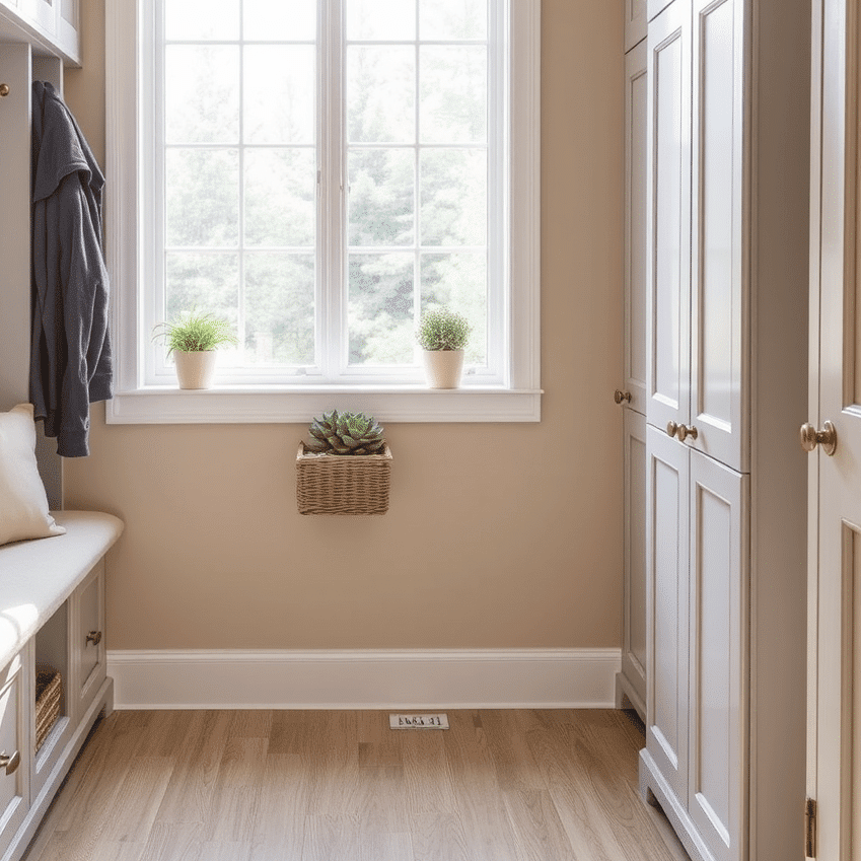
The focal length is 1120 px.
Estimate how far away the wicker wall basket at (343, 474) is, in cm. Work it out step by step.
Opposite edges: (296, 478), (390, 478)
Physical size ≈ 26.5 cm
Apparent size = 390 - 296 = 94 px
Depth = focal length × physical size / apparent size = 1120 × 26.5 / 94 = 315.7 cm
